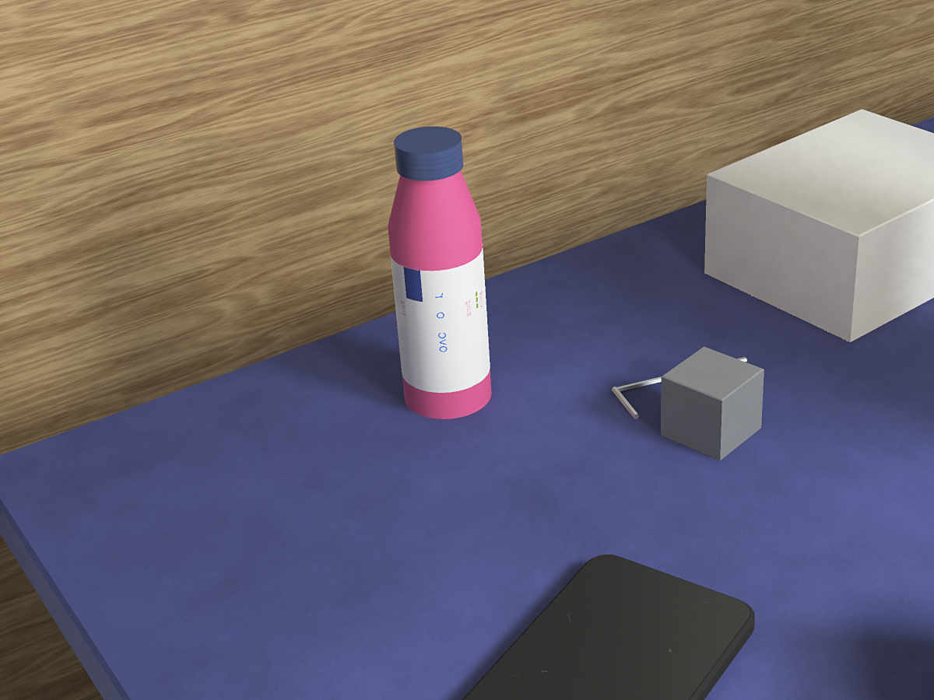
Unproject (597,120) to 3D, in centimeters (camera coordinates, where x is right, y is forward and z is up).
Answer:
(10.9, 125.8, 19.2)

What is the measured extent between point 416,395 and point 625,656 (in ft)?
0.656

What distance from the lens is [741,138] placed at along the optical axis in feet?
4.462

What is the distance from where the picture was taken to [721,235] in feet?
2.623

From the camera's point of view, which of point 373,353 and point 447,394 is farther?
point 373,353

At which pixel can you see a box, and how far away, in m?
(830, 224), 0.733 m

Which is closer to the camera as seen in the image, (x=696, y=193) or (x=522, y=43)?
(x=522, y=43)

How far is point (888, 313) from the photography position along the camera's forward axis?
763 millimetres

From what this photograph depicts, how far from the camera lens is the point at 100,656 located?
58.8 cm

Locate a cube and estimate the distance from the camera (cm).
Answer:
[711, 402], 66.1 cm

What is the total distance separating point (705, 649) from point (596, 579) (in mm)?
57

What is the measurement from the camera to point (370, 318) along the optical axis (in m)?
1.214

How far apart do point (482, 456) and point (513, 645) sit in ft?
0.448

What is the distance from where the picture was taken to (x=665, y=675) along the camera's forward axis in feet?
1.798

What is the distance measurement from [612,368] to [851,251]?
0.421ft

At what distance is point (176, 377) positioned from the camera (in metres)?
1.135

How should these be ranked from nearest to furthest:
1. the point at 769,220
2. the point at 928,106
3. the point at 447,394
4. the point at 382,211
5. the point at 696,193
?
the point at 447,394, the point at 769,220, the point at 382,211, the point at 696,193, the point at 928,106

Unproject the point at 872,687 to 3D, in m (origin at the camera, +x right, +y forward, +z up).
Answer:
(0.148, 0.548, -0.123)

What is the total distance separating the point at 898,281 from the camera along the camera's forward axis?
75.7 cm
